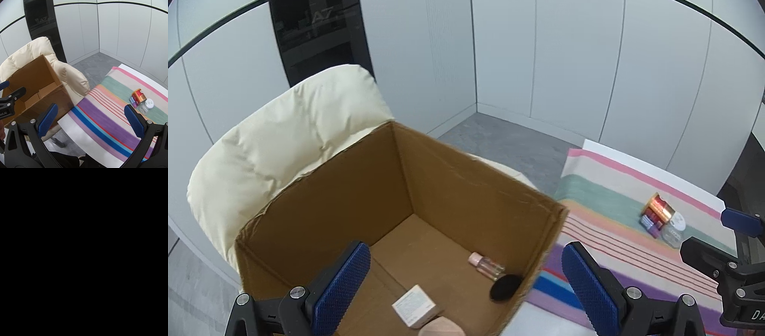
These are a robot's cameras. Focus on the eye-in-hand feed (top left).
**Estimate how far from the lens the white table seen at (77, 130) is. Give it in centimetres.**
28.1

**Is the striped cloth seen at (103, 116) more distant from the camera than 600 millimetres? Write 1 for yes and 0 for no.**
0

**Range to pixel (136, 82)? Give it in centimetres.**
38.9

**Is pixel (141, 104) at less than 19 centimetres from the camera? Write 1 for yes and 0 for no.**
0

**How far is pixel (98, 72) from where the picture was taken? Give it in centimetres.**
116.4

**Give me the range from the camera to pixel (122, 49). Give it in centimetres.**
109.2

